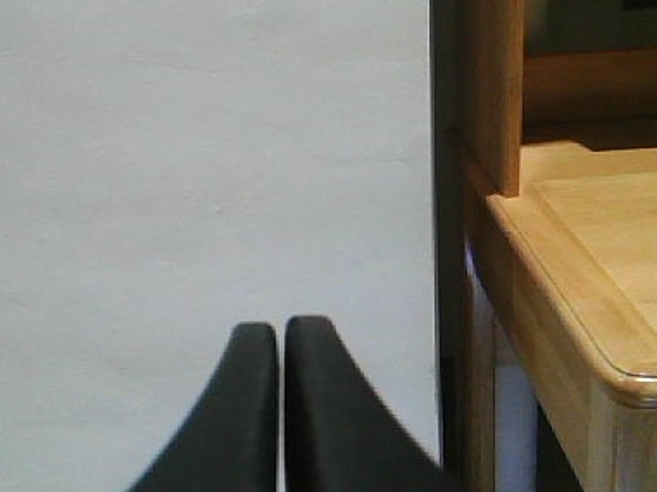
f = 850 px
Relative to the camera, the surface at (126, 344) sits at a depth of 86.3 centimeters.
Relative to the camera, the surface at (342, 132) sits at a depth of 77.7 centimeters.
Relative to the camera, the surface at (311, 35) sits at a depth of 73.9 centimeters.
